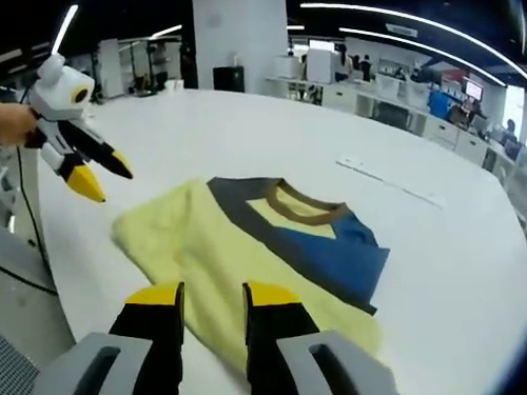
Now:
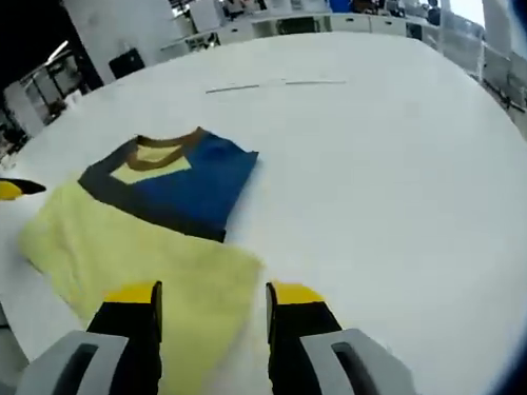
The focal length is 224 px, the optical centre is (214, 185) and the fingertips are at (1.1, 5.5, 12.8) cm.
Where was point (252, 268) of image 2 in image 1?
[377, 338]
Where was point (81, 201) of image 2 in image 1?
[215, 217]
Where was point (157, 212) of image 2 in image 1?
[310, 269]
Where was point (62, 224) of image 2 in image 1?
[185, 229]
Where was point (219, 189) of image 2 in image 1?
[364, 271]
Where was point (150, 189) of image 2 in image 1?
[297, 241]
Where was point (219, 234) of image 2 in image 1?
[370, 309]
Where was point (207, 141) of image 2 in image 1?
[350, 221]
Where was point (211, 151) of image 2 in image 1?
[354, 232]
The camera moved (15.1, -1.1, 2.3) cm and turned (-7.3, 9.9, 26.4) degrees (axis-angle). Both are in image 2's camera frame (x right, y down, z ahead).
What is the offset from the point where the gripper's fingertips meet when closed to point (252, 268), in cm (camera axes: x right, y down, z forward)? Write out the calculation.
Match in image 1: (377, 338)
Lens distortion: too large to triangulate
Estimated depth ≈ 15.4 cm
Right of the camera ≈ 2.8 cm
Down from the camera ≈ 6.1 cm
Offset = (right, down, depth) - fingertips = (2.8, 6.1, 15.4) - (1.1, 5.5, 12.8) = (1.7, 0.6, 2.6) cm
Between the fingers? no
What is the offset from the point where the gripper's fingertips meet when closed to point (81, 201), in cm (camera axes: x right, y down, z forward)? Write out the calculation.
Match in image 1: (215, 217)
Lens distortion: too large to triangulate
Estimated depth ≈ 27.8 cm
Right of the camera ≈ -18.9 cm
Down from the camera ≈ 2.3 cm
Offset = (right, down, depth) - fingertips = (-18.9, 2.3, 27.8) - (1.1, 5.5, 12.8) = (-20.0, -3.2, 15.0) cm
Between the fingers? no
